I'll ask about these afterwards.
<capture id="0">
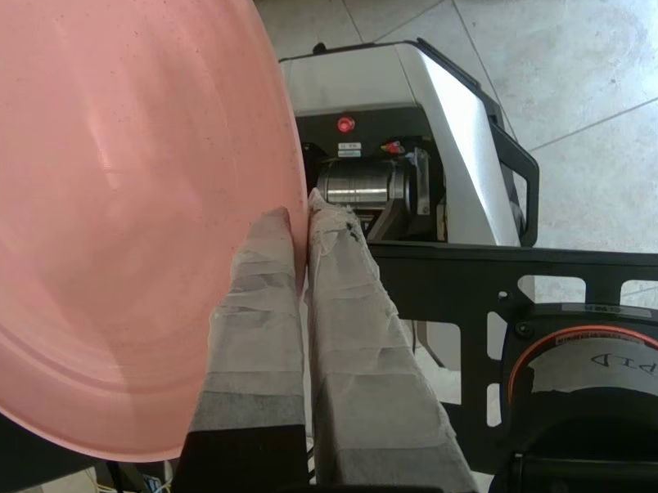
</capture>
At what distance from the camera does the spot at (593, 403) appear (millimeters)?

256 millimeters

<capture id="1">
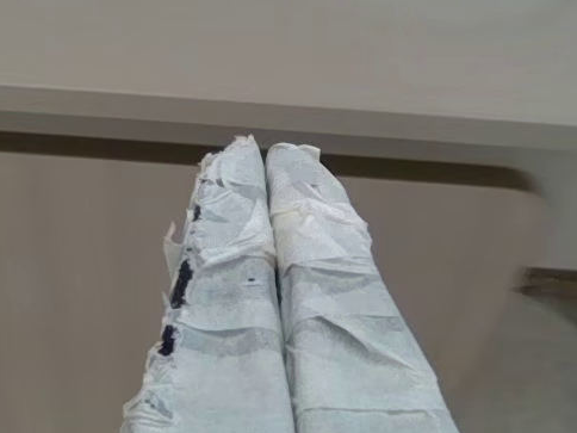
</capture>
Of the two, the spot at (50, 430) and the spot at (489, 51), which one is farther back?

The spot at (50, 430)

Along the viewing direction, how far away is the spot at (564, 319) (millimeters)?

840 millimeters

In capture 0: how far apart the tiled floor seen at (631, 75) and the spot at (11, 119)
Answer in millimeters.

1035 millimeters

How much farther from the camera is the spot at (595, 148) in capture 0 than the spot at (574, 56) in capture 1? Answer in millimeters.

633 millimeters

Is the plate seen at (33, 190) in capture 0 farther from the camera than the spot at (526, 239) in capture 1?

No

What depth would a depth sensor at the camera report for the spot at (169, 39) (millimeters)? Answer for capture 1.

370 millimeters

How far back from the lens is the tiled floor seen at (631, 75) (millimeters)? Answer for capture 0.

974 millimeters

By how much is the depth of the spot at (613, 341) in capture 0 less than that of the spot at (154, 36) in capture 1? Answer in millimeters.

74 millimeters

